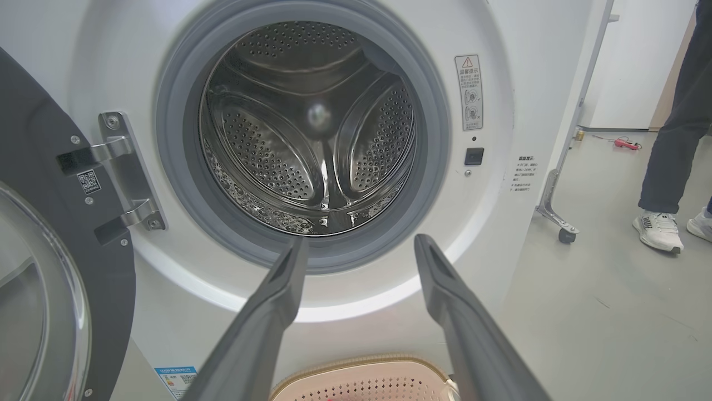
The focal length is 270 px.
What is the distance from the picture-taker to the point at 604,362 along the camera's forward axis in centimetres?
54.7

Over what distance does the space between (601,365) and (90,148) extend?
0.91 metres

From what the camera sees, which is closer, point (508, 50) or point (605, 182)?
point (508, 50)

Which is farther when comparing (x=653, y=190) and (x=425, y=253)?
(x=653, y=190)

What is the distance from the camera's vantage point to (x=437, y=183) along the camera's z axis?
0.33m

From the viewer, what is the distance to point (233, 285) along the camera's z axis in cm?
36.8

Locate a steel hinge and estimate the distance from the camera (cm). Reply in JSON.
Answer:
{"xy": [125, 173], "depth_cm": 27.9}

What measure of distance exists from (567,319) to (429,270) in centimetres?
80.7

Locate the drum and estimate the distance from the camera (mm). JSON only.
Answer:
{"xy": [311, 127], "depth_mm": 583}

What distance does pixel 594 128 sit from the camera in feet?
8.14

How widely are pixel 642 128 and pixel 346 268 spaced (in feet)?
11.31

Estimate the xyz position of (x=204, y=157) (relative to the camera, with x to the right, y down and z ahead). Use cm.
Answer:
(-18.4, -5.2, 33.2)

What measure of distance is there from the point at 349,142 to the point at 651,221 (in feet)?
3.85

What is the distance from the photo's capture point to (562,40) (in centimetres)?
25.4

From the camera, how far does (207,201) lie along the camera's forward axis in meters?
0.32

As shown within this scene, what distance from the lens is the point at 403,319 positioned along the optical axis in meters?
0.41

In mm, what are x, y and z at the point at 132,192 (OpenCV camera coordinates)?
(-239, -8, 284)

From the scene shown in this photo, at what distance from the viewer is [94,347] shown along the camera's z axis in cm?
23.6

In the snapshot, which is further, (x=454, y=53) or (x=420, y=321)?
(x=420, y=321)
